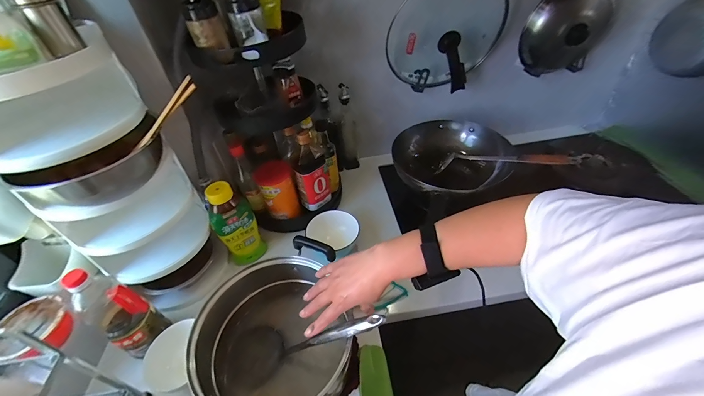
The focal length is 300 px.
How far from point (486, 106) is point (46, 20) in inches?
45.65

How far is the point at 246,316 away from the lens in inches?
25.18

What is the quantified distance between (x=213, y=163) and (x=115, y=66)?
291 millimetres

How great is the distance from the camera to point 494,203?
1.290 ft

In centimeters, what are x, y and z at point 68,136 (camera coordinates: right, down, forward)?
(-45.4, -9.8, 47.9)

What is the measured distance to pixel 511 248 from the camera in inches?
14.55

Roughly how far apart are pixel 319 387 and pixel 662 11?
1308 mm

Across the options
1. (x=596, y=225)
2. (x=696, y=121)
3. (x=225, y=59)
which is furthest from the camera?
(x=696, y=121)

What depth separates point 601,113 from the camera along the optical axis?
105.2 cm

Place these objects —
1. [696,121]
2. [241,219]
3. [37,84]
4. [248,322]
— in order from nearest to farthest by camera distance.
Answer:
1. [37,84]
2. [248,322]
3. [241,219]
4. [696,121]

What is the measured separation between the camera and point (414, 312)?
2.243ft

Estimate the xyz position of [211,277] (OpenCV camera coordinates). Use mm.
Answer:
(-360, 203, 766)

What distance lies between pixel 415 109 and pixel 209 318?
2.682ft

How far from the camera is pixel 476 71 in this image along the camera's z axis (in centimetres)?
93.6

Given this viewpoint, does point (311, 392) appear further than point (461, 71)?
No

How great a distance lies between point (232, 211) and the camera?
675 mm

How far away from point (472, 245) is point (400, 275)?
0.102 metres

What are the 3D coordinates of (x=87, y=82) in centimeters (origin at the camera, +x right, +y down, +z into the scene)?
(-42.4, -18.5, 48.0)

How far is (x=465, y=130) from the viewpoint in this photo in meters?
0.883

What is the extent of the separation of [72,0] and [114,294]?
1.640 feet

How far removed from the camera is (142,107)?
21.07 inches

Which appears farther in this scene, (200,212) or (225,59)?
(200,212)

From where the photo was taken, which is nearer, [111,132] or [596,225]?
[596,225]
